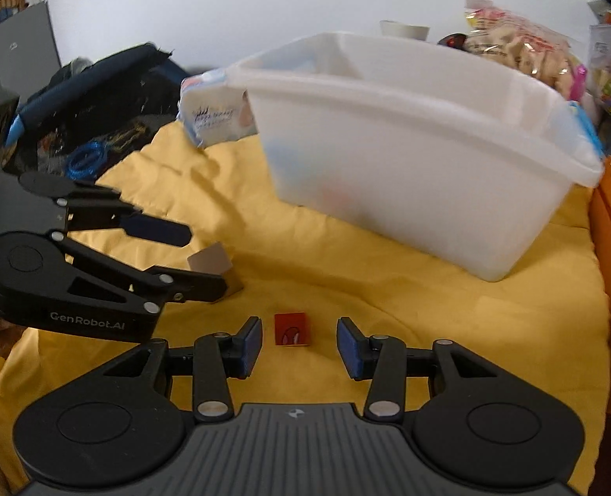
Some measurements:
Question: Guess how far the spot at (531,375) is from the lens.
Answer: approximately 0.15 m

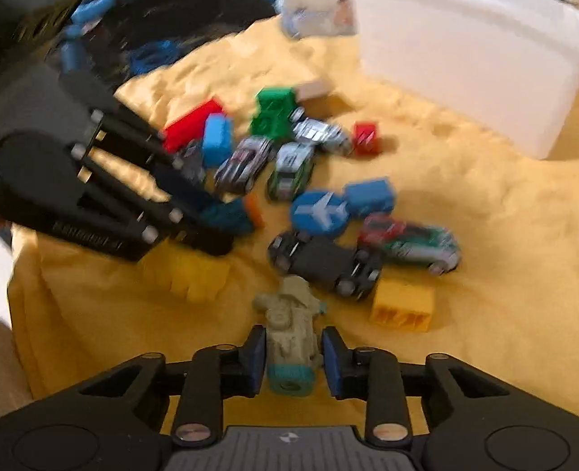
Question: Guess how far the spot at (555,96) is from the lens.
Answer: approximately 0.20 m

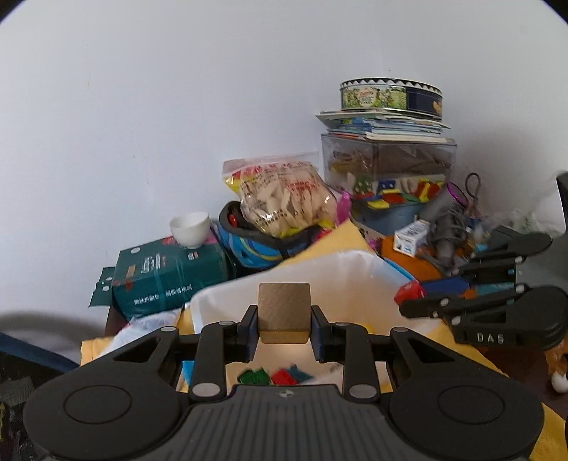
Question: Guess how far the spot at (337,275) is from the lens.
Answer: approximately 0.40 m

